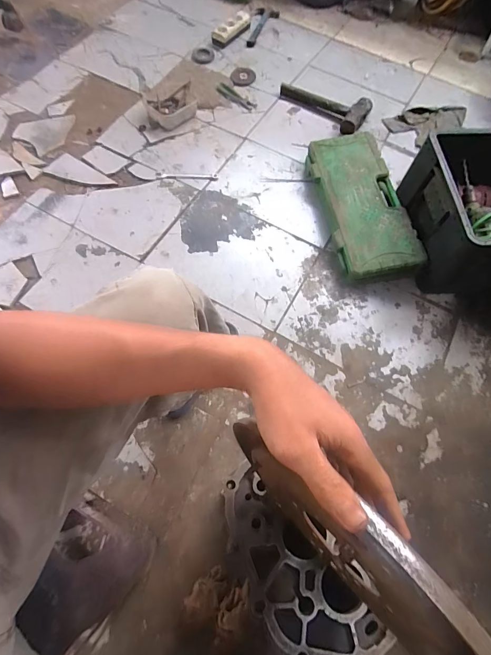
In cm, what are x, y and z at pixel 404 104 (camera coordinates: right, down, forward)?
(55.4, -77.5, 122.8)

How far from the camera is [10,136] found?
110.2 centimetres

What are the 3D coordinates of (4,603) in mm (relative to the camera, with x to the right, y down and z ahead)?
(-237, 271, 328)

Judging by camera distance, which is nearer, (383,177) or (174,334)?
(174,334)

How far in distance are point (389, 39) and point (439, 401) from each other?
1.484 metres

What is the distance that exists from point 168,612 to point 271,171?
3.739ft

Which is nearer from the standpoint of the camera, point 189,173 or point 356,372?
point 356,372

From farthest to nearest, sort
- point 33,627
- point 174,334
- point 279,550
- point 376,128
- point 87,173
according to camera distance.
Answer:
1. point 376,128
2. point 87,173
3. point 279,550
4. point 33,627
5. point 174,334

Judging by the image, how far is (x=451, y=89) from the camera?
1270 mm

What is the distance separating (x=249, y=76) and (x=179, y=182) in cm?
56.1

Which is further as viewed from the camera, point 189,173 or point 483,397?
point 189,173

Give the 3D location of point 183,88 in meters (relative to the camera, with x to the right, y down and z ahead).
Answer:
(-0.209, -0.795, 1.167)

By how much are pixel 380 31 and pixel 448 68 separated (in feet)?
1.099

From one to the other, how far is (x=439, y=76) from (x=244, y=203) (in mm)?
958

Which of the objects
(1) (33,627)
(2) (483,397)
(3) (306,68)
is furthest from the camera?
(3) (306,68)

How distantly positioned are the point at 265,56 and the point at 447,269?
1.100m

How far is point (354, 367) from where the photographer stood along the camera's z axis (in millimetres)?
836

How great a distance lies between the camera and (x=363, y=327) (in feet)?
2.907

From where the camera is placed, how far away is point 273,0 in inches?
58.67

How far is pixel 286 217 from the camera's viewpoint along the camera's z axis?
102.2cm

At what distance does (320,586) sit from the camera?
44.2 cm

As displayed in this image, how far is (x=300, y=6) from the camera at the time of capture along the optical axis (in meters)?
1.471

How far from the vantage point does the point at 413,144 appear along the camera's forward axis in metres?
1.165
